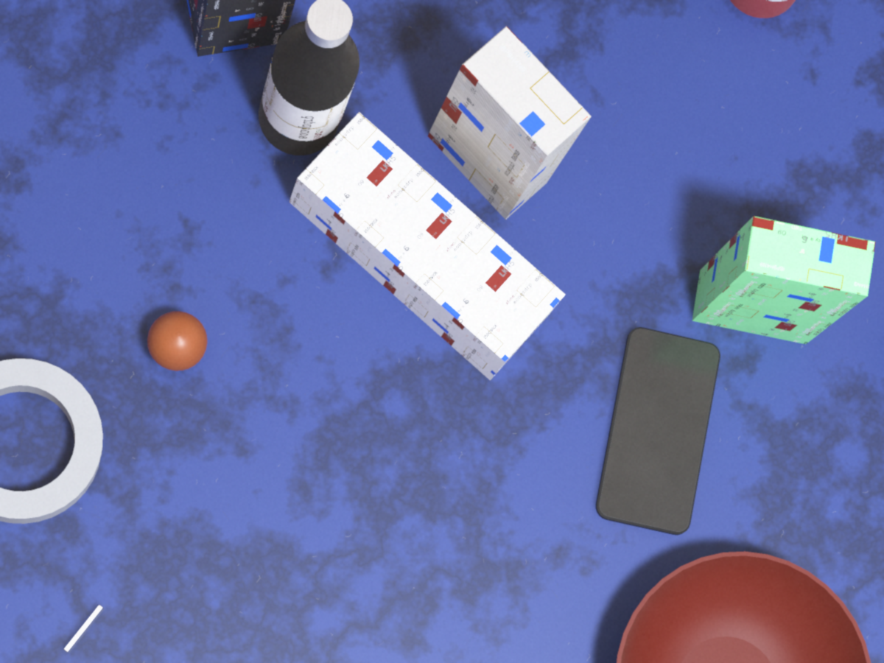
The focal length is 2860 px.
The Euclidean distance from the ball @ (177, 340) to the box @ (424, 246) measures 19 cm.
The range from the camera to the box @ (424, 246) is 204 cm.
The ball @ (177, 340) has a depth from the camera of 202 cm.
Seen from the camera, the bottle @ (310, 80) lies at a depth of 196 cm.
The depth of point (616, 487) is 208 cm.
